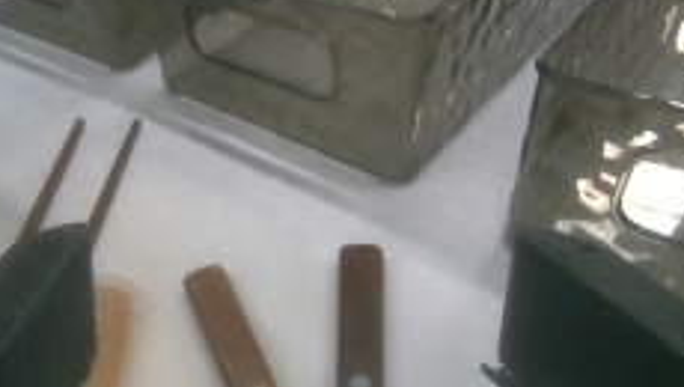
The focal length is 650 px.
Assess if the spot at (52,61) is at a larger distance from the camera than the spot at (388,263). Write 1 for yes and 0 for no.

1

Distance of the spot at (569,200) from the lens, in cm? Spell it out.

twenty-three centimetres

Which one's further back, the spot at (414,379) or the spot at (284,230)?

the spot at (284,230)

